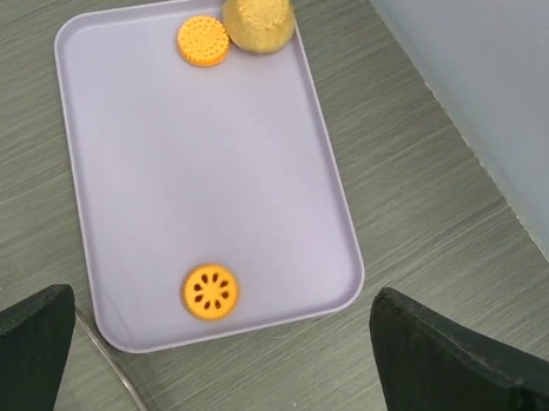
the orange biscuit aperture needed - 5 cm
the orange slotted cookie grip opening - 4 cm
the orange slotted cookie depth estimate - 41 cm
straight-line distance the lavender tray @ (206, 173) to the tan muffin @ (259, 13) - 15 cm
